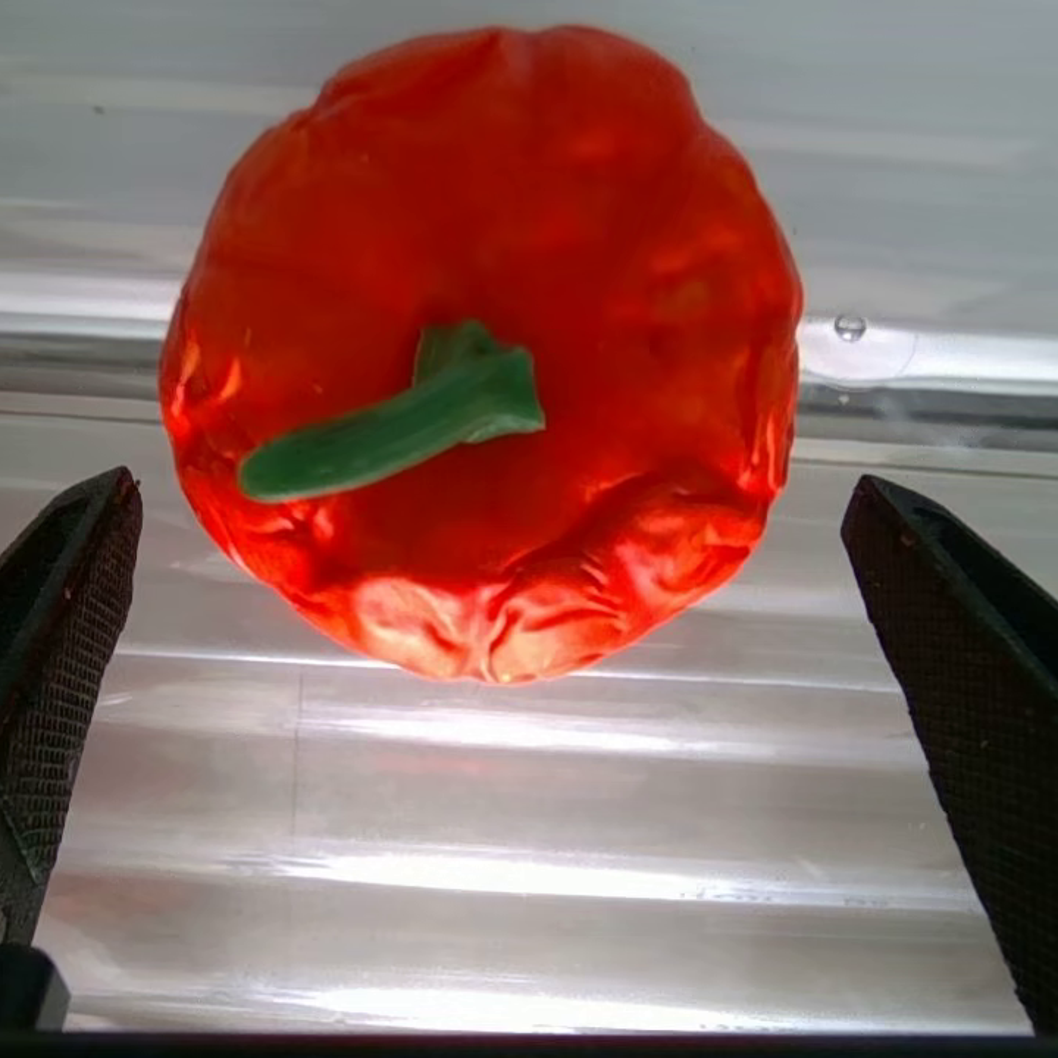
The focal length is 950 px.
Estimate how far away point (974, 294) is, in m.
0.166
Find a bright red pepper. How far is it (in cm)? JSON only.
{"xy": [490, 354], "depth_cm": 9.5}
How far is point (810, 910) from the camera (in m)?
0.173
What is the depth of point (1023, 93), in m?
0.162
